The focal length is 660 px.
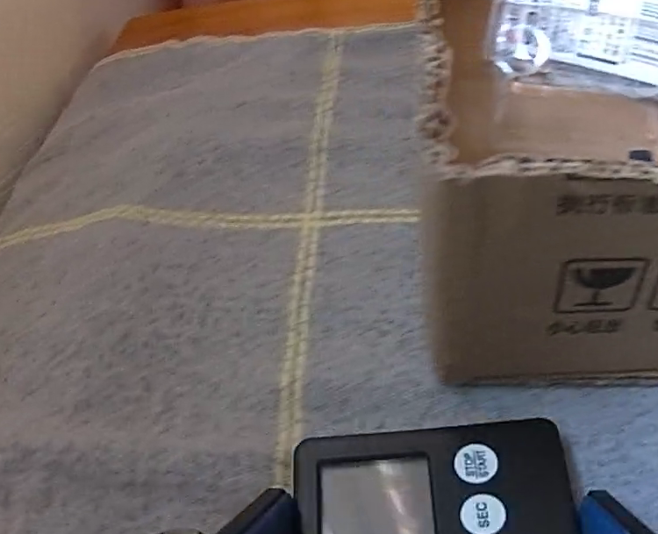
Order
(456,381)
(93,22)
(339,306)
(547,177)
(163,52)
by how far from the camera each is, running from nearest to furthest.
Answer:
(547,177) → (456,381) → (339,306) → (163,52) → (93,22)

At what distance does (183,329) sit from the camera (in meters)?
0.20

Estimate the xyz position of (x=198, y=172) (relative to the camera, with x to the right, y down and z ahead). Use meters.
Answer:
(-0.052, -0.038, 0.254)

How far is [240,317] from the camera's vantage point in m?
0.20

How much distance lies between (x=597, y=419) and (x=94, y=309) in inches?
6.33

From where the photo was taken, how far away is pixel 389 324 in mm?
197

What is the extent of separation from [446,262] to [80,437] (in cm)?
11.6

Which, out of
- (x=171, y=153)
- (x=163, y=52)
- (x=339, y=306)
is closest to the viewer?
(x=339, y=306)

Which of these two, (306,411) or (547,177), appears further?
(306,411)

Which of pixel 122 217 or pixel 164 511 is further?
pixel 122 217

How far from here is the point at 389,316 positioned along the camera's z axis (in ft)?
0.65

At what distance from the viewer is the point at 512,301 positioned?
5.75 inches

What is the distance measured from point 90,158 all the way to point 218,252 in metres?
0.09

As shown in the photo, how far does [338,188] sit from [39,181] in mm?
135

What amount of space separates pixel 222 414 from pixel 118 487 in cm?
3.7

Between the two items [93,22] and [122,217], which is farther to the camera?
[93,22]

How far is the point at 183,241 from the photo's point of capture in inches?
8.99

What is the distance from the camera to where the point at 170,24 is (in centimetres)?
36.9

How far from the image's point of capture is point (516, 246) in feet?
0.44

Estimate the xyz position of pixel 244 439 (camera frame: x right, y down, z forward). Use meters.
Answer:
(-0.024, 0.046, 0.174)

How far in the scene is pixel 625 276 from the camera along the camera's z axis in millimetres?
137

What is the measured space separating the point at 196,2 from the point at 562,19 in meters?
0.34

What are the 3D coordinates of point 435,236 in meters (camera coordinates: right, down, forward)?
(0.022, -0.006, 0.135)
